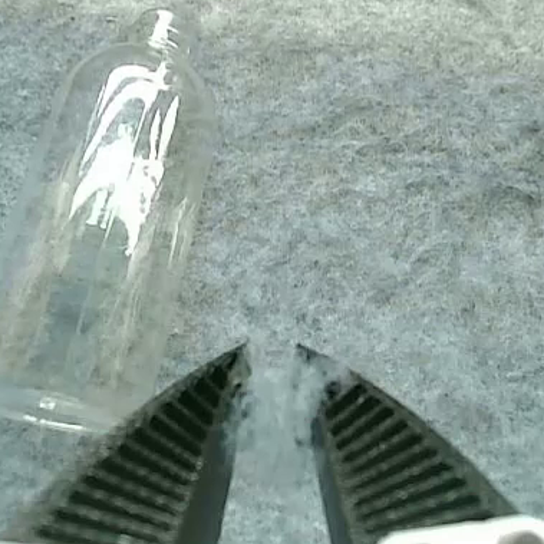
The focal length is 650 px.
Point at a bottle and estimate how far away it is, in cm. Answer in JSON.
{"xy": [65, 345], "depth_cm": 16.7}
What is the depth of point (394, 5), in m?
0.219
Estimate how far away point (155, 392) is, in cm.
16.3
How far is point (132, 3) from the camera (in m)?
0.212
